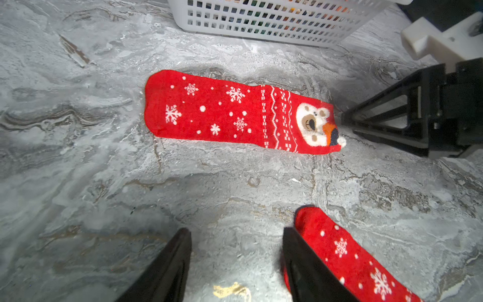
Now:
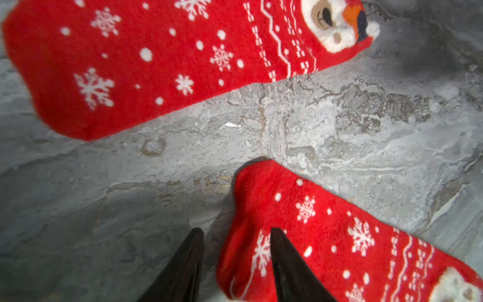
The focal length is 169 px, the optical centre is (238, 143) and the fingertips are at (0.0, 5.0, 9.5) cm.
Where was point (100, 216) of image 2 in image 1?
[223, 213]
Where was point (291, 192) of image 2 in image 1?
[331, 233]
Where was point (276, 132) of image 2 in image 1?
[321, 191]
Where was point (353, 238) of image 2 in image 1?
[374, 282]
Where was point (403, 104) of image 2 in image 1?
[407, 196]
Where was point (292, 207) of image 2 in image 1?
[331, 243]
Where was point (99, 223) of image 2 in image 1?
[222, 217]
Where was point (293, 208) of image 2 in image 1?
[332, 244]
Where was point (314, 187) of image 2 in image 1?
[346, 233]
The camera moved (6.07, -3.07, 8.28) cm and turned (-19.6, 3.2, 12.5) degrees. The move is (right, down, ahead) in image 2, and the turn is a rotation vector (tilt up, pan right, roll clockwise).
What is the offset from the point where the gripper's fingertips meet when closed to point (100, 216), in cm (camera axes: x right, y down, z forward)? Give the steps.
Same point in image 1: (223, 213)
Lens distortion: small
Corrected for the turn = (223, 213) rotated by (19.6, -3.2, -12.5) degrees = (223, 155)
Disparity in x = 223 − 100 = 123 px
Pixels from centre = 223 − 238 = -15 px
Depth = (focal length × move right − pixels from centre × move ahead) / disparity = (169 × 6.07 − (-15) × 8.28) / 123 = (1025.83 − (-124.2)) / 123 = 1150.03 / 123 = 9.3 cm
Right of the camera ≈ -7.6 cm
Down from the camera ≈ 3.8 cm
From the fingertips = (right, down, depth) − fingertips = (-7.6, 3.8, 9.3) − (0.0, 5.0, 9.5) = (-7.6, -1.2, -0.2) cm
Between the fingers? no
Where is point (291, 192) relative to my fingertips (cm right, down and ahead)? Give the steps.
Same point in image 1: (331, 233)
Lens distortion: small, but non-square pixels can throw off triangulation
Depth ≈ 11.7 cm
Right of the camera ≈ 3.7 cm
Down from the camera ≈ 3.2 cm
From the fingertips = (right, down, depth) − fingertips = (3.7, 3.2, 11.7) − (0.0, 5.0, 9.5) = (3.7, -1.8, 2.2) cm
Between the fingers? no
